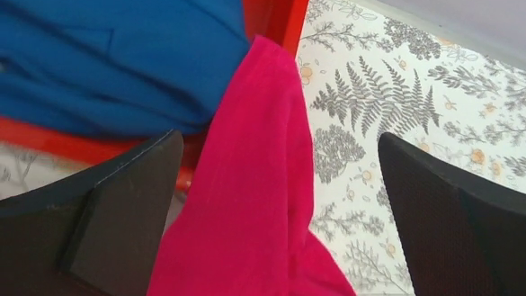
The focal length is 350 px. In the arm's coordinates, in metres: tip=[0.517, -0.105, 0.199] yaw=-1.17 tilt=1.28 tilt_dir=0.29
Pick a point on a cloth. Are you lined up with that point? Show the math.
Cloth: pixel (124, 42)
Going straight down, the gripper lands at: (225, 180)
Error right in the picture ~ -0.079 m
Error up in the picture ~ 0.083 m
Picture right, in the arm's axes = (cos(yaw), sin(yaw)) = (cos(-1.17), sin(-1.17)) = (0.390, -0.921)
Picture up, in the arm's axes = (-sin(yaw), cos(yaw)) = (0.921, 0.390)
Move = error right * picture right + error up * picture up = -0.079 * (0.390, -0.921) + 0.083 * (0.921, 0.390) = (0.046, 0.105) m
Target = tip + move = (0.517, -0.105) + (0.046, 0.105) = (0.563, 0.000) m
Length of the move = sqrt(0.046**2 + 0.105**2) = 0.115 m
Lined up (within 0.02 m)? 0.115 >= 0.02, so no
